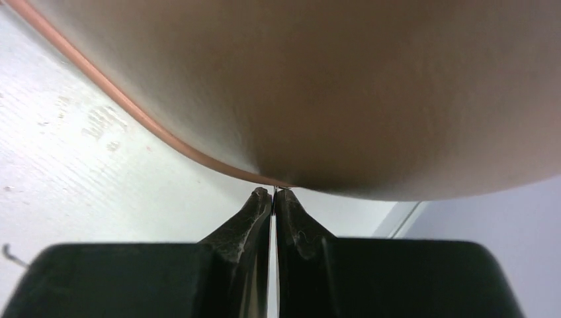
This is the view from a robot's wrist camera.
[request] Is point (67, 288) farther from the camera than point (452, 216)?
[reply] Nope
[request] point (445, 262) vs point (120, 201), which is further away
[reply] point (120, 201)
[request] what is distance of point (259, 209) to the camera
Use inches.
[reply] 4.4
